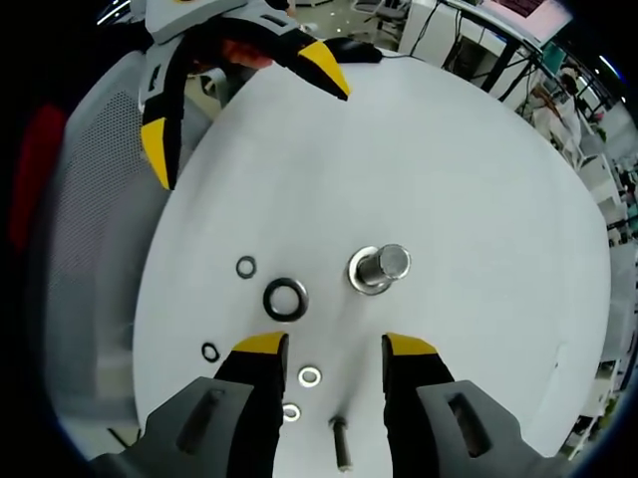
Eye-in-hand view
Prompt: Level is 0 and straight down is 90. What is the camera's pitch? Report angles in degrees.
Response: 75

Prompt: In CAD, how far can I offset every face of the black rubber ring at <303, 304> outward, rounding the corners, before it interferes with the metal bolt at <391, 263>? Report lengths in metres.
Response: 0.041

